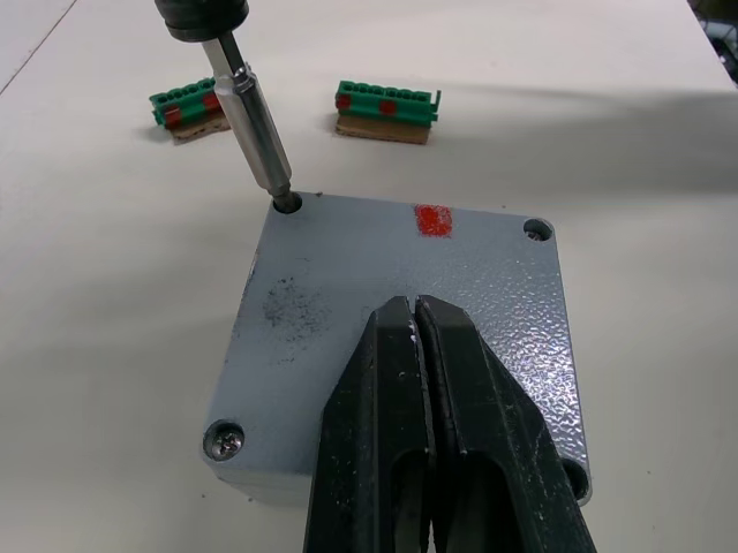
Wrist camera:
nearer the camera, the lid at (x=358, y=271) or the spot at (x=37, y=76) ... the lid at (x=358, y=271)
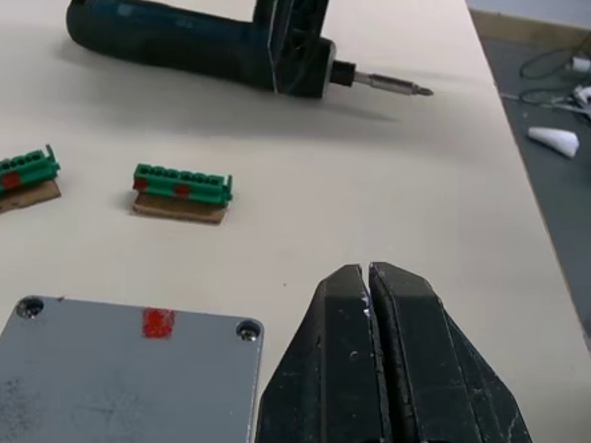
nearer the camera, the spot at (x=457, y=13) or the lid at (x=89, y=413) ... the lid at (x=89, y=413)
